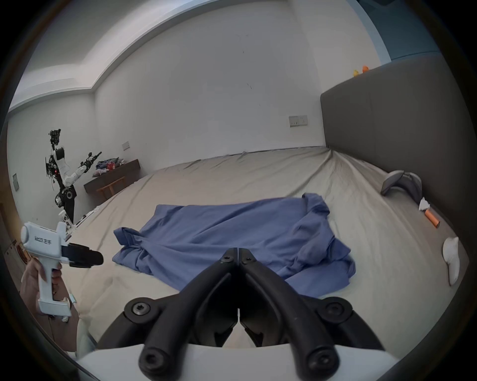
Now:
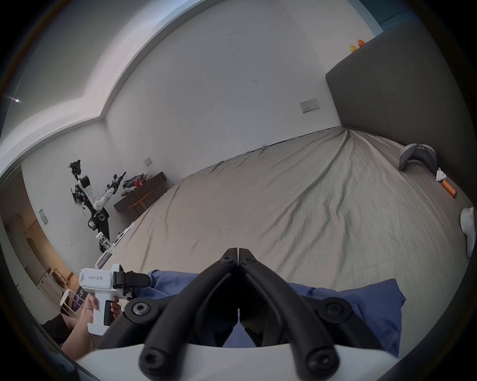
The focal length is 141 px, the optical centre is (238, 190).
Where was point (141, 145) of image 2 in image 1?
[123, 127]
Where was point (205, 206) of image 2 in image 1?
[170, 201]
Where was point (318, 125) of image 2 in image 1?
[302, 142]
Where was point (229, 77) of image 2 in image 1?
[226, 77]
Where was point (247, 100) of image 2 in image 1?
[238, 103]
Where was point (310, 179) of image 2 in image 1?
[286, 191]
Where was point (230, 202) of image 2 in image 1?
[197, 201]
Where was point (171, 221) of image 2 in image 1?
[133, 211]
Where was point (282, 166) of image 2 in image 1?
[259, 173]
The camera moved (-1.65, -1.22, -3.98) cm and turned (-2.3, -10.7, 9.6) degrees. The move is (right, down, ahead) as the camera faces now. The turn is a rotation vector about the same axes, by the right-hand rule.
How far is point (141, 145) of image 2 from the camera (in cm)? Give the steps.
Match in image 1: (123, 127)
Lens distortion: too large to triangulate
Estimated depth: about 168.8 cm
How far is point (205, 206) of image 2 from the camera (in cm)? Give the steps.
Match in image 1: (170, 201)
Lens distortion: too large to triangulate
Estimated depth: about 67.5 cm
